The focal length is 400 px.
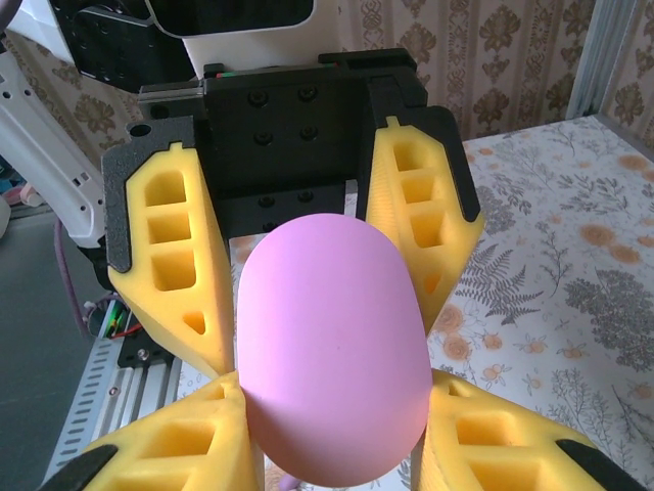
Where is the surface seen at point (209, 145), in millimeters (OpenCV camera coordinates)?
(-42, -35, 140)

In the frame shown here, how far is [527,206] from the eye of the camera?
0.57 metres

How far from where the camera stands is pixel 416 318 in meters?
0.09

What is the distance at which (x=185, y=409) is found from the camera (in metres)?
0.07

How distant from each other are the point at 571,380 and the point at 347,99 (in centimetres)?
39.3

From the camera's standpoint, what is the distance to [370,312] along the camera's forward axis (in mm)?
84

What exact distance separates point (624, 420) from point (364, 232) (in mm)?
405

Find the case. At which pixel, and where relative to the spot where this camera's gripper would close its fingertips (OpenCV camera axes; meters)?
(333, 348), offset (0.000, -0.015, -0.013)

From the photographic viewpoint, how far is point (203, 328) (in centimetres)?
10.1

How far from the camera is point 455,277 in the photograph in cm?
10.8

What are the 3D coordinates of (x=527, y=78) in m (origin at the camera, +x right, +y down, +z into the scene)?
(0.364, -0.307, 0.727)

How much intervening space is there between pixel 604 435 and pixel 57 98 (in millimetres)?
864

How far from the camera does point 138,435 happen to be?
66 millimetres

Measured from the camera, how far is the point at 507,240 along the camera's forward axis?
0.53m

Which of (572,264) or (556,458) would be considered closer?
(556,458)

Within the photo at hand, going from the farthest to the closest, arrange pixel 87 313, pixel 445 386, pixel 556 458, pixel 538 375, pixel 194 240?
1. pixel 87 313
2. pixel 538 375
3. pixel 194 240
4. pixel 445 386
5. pixel 556 458

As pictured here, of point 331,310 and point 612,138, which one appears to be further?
point 612,138

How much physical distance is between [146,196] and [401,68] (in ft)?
0.31
